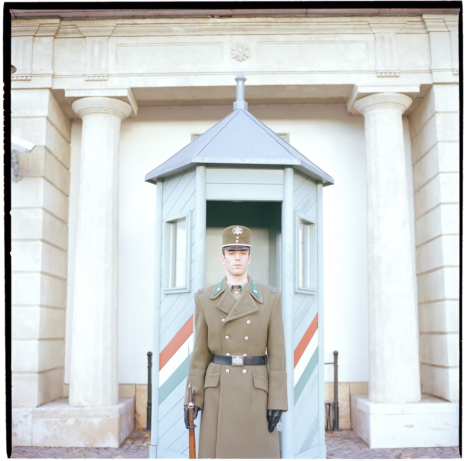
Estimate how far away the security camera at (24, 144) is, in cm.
673.0
